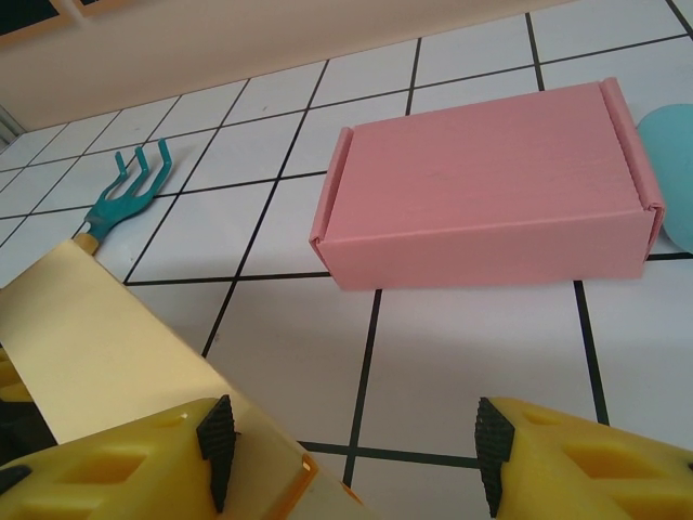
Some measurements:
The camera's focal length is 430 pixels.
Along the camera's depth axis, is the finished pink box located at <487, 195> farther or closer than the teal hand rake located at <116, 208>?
closer
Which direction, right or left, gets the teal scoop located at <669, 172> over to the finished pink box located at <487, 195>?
left
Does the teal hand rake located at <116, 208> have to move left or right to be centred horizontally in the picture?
right
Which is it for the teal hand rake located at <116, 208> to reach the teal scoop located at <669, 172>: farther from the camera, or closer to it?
closer
